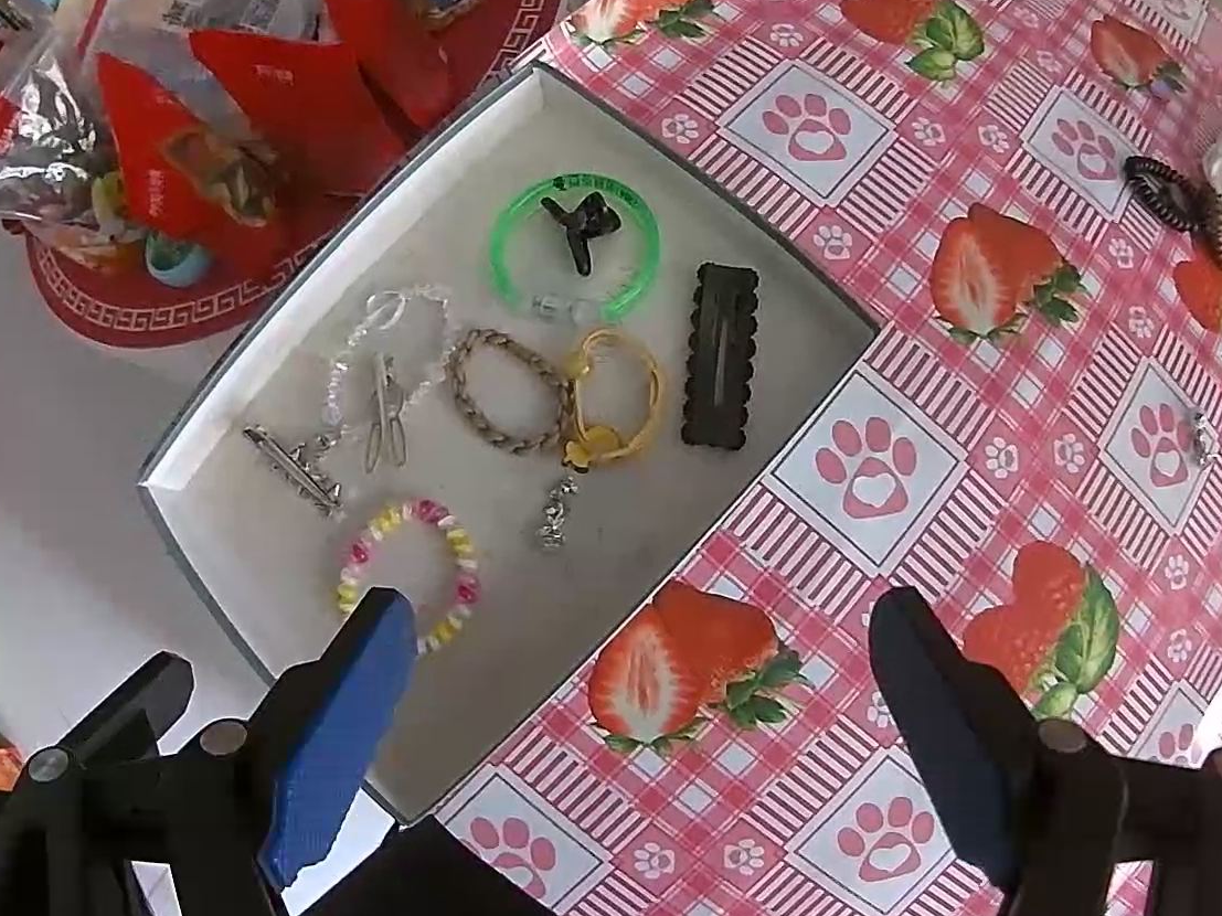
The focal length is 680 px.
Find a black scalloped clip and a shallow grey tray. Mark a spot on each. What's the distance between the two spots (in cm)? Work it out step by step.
Black scalloped clip: pixel (720, 352), depth ≈ 29.2 cm
Shallow grey tray: pixel (460, 726), depth ≈ 27.1 cm
Difference in the image plane ≈ 20.0 cm
Depth difference = 29.2 - 27.1 = 2.1 cm
Straight-line distance = sqrt(difference in the image plane^2 + depth difference^2) = sqrt(20.0^2 + 2.1^2) = 20.1 cm
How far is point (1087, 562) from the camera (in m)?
0.275
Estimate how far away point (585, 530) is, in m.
0.286
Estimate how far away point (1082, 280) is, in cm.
30.1
